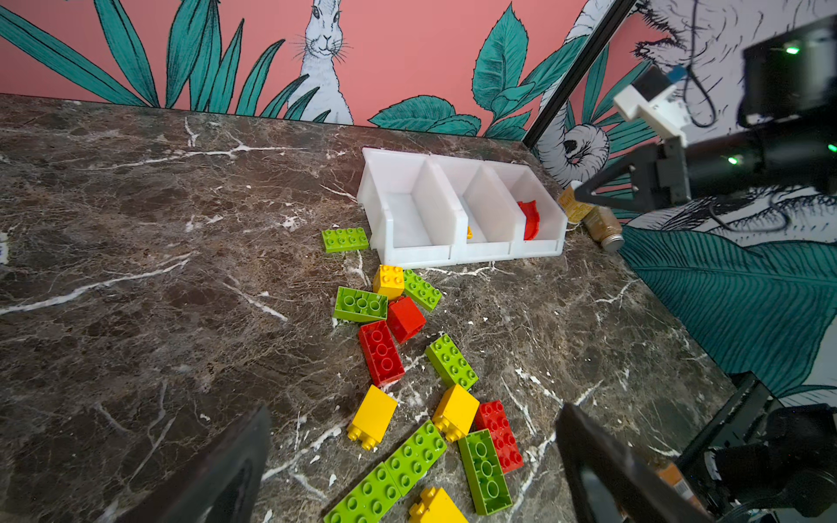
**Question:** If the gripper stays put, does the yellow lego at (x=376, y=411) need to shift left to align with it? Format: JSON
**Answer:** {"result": false}

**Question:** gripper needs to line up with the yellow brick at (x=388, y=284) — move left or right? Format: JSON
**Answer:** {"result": "left"}

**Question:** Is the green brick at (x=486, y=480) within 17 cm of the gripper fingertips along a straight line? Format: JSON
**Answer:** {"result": false}

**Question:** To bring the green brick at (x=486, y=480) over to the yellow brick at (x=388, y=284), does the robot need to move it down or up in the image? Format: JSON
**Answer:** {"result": "up"}

